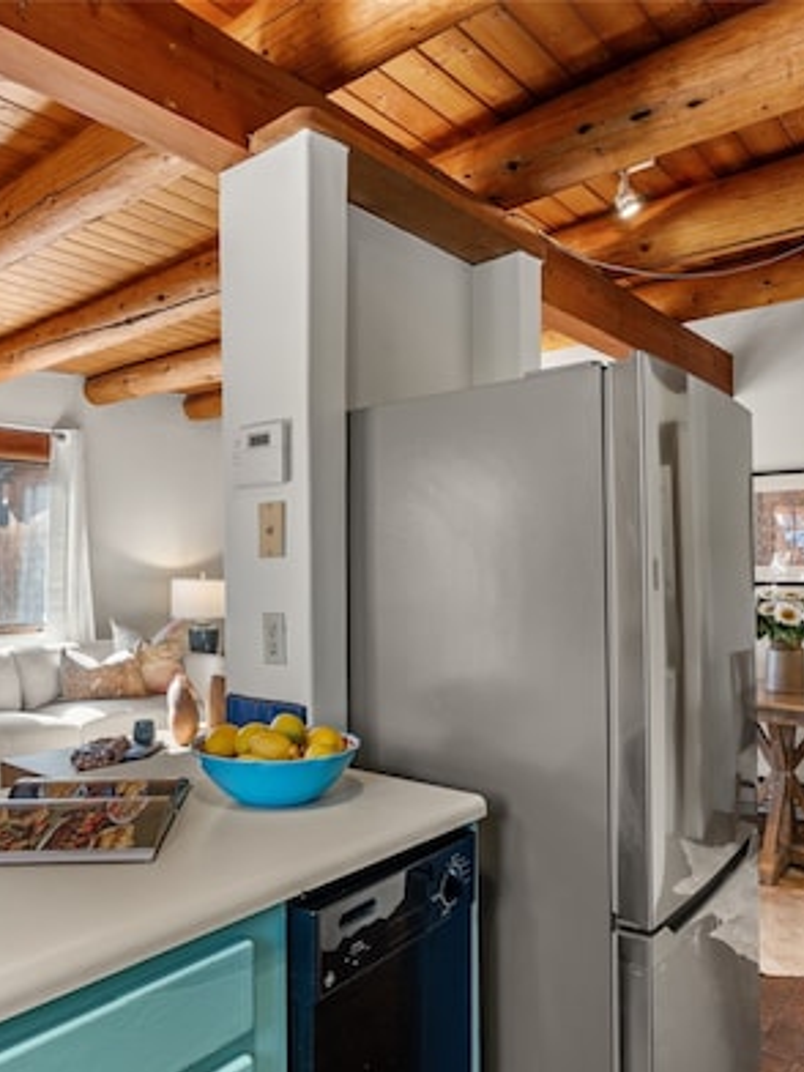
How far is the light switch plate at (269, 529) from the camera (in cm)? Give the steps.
Opposite edges: (271, 500), (271, 558)
Real size ≈ 12.5 cm
Size in pixels = 558 - 500 = 58 px
Focal length ≈ 860 px
Distance from the camera = focal length * real size / size in pixels = 860 * 12.5 / 58 = 185.3 cm
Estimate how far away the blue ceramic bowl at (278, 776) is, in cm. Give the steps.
Opposite edges: (201, 772), (356, 753)
Real size ≈ 25.8 cm
Size in pixels = sqrt((356 - 201)^2 + (772 - 753)^2) = 156 px
Distance from the camera = focal length * real size / size in pixels = 860 * 25.8 / 156 = 142.2 cm
